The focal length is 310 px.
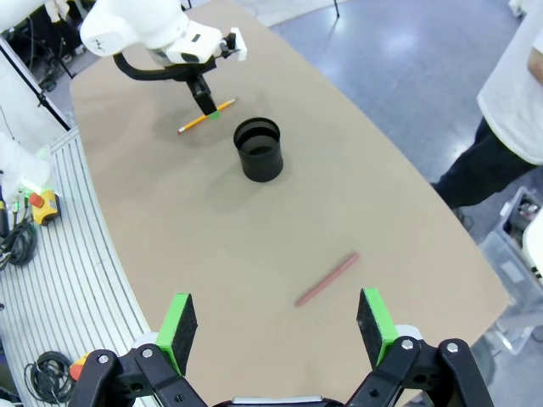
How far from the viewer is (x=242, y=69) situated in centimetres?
72.0

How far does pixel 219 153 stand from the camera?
0.630 m

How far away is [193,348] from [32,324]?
579 mm

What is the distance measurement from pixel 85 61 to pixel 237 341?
2913 mm

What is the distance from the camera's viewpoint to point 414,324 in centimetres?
47.0

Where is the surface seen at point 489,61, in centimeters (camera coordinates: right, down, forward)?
(185.6, -127.8, 192.0)

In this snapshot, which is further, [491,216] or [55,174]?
[491,216]

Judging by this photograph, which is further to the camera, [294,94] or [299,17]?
[299,17]

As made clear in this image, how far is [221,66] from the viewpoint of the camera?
0.731 m

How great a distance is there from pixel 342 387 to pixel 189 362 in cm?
26.4

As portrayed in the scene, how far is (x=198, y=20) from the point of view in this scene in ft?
2.724

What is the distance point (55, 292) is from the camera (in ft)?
2.240

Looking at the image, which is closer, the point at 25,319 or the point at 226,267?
the point at 226,267

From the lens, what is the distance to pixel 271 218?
567mm

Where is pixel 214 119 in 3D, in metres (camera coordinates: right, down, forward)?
(-0.129, -0.208, 0.664)

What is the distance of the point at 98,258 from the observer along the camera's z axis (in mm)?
709

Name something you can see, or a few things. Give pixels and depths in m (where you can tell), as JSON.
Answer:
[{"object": "yellow pencil", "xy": [204, 117]}, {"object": "pen holder", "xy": [259, 148]}, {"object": "bench", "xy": [170, 220], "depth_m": 0.584}, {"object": "reddish-brown pencil", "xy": [327, 280], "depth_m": 0.511}]

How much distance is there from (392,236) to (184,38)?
19.62 inches
